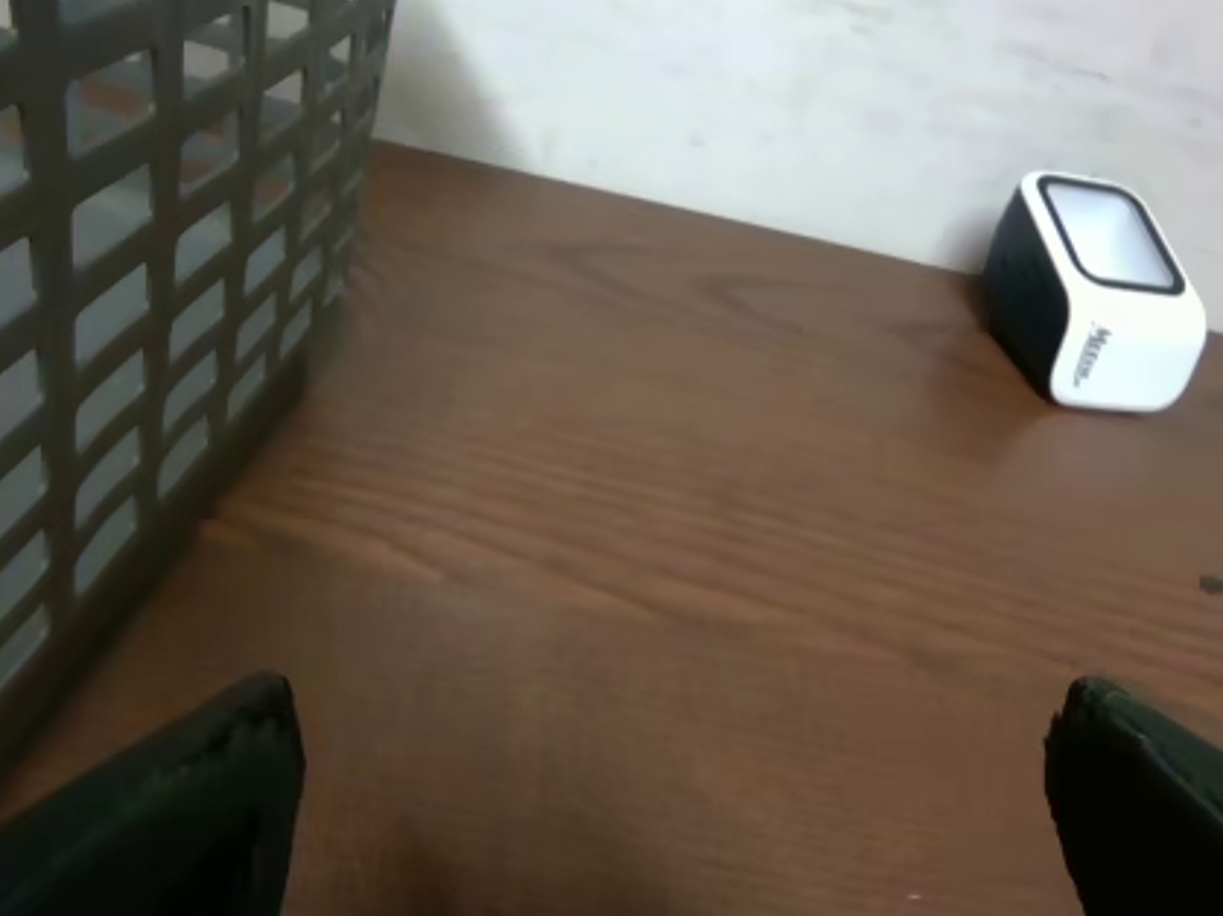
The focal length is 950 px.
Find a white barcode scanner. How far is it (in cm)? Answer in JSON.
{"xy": [1093, 304], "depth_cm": 47.9}
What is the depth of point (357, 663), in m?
0.283
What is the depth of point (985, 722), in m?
0.319
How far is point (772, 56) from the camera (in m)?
0.560
